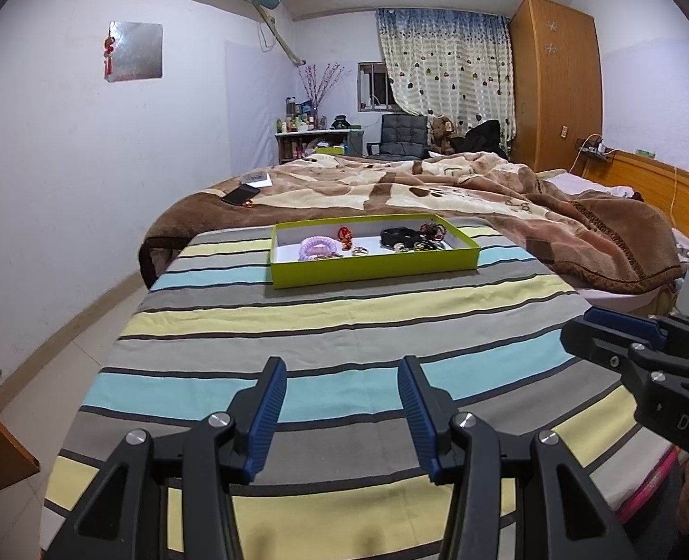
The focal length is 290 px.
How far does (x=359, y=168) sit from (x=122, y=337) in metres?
1.421

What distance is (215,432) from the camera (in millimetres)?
66

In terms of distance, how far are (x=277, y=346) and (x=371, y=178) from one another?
39.87 inches

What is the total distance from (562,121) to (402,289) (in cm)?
210.5

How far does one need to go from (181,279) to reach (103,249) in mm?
1275

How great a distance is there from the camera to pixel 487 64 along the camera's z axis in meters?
1.909

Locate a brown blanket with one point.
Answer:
[440, 190]

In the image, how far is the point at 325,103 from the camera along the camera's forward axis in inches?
102.25

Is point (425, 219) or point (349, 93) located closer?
point (425, 219)

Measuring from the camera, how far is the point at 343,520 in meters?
0.120

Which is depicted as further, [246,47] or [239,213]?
[246,47]

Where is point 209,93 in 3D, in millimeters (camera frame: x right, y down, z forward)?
(-934, -1314, 1577)

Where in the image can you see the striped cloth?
[345, 313]

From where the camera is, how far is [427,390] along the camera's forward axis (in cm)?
9.3

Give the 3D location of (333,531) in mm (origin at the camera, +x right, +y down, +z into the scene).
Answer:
(-5, 135, 114)

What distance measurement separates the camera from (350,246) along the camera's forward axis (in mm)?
434

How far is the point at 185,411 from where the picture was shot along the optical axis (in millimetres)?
183

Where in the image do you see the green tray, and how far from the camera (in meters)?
(373, 268), 0.352 meters

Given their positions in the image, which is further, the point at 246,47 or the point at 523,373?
the point at 246,47

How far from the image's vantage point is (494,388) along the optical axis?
0.202 m
